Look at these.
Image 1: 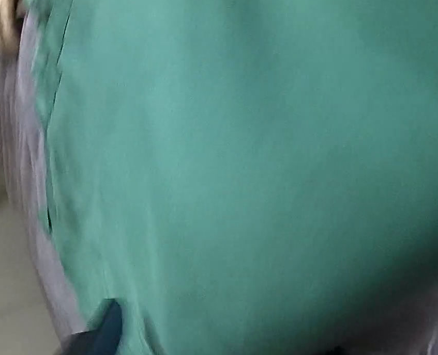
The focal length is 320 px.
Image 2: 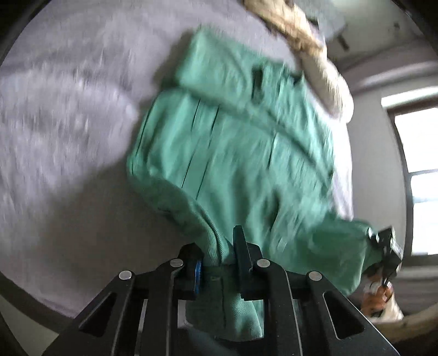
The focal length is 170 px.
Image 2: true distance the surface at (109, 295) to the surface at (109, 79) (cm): 26
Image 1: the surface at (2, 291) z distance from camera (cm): 155
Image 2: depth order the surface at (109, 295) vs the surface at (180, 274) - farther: surface at (180, 274)
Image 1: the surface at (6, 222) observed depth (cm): 184
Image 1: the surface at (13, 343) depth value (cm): 139
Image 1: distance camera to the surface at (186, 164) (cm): 10
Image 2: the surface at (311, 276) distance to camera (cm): 6
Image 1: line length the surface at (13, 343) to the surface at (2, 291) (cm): 35
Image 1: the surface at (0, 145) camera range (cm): 118
